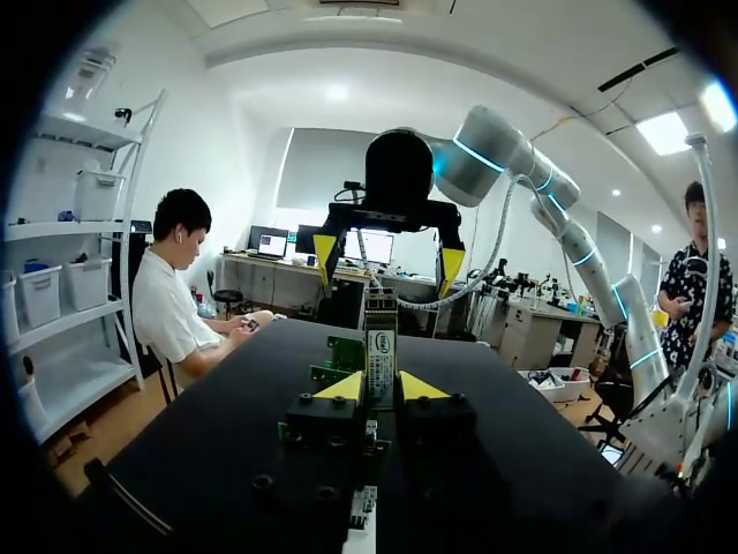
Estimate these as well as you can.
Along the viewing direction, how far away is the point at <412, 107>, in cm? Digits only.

215.4

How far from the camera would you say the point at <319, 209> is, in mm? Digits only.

2975

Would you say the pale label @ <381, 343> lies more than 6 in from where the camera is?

no

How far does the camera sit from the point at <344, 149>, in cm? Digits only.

288.3

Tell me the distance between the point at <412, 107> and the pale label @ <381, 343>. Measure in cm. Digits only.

284.1

